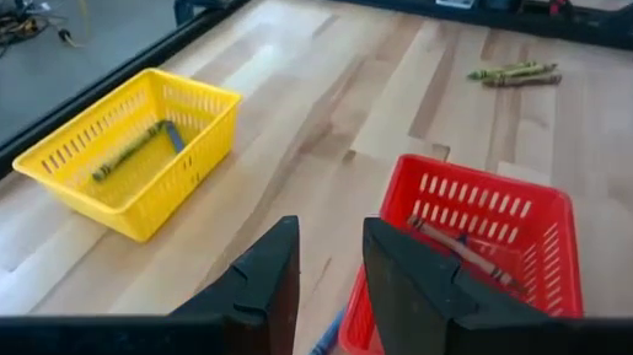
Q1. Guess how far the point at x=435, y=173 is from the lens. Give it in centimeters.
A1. 28.9 cm.

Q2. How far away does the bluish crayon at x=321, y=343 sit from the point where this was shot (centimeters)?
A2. 25.1 cm.

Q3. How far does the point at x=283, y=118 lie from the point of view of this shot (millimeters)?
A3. 414 mm.

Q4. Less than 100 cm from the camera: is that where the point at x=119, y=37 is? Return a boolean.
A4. False

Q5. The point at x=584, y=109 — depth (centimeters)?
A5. 42.5 cm.

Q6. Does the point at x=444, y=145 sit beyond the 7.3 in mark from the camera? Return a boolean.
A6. True

